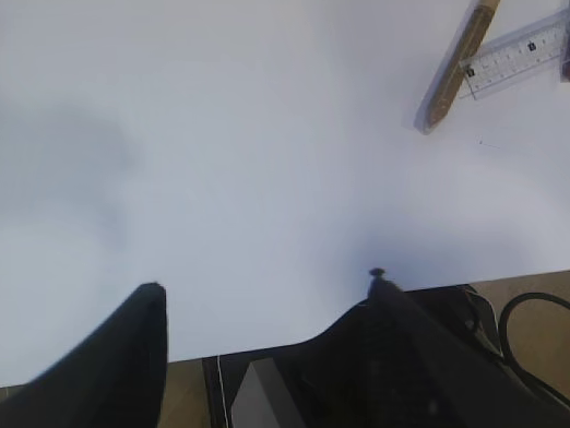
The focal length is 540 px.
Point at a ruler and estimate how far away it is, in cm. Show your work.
Position in the image: (511, 59)
Endpoints: (524, 27), (541, 70)
Apparent size = sqrt((541 - 524)**2 + (70 - 27)**2) = 46 px
Real size ~ 3.4 cm
Distance = focal length * real size / apparent size = 540 * 3.4 / 46 = 39.9 cm
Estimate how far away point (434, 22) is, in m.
0.39
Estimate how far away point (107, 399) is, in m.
0.08
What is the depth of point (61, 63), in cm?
35.4
